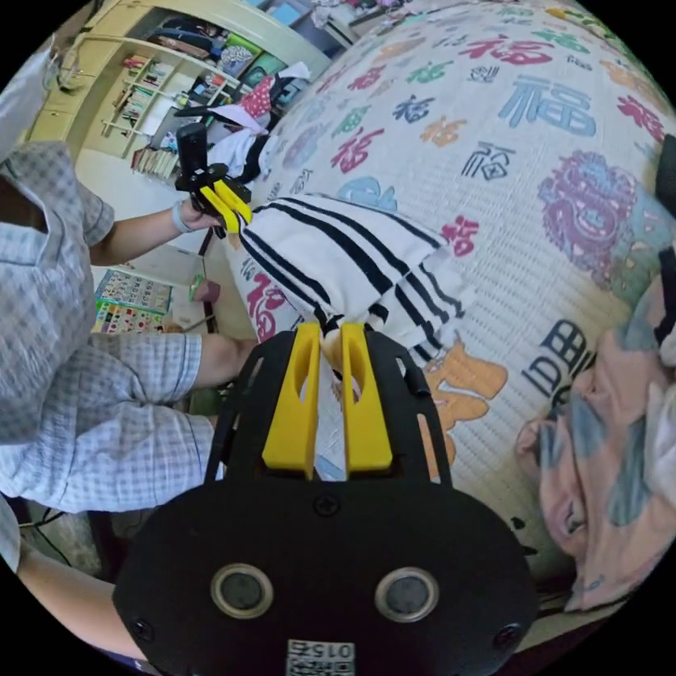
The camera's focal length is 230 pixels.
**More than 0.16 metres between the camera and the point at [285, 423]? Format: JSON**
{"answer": false}

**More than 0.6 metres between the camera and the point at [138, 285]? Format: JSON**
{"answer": true}

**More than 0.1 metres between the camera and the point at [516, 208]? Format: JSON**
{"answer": true}

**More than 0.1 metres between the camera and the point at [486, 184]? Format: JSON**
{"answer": true}

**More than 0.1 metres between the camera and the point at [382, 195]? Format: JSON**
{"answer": true}

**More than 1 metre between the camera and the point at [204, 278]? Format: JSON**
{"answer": true}

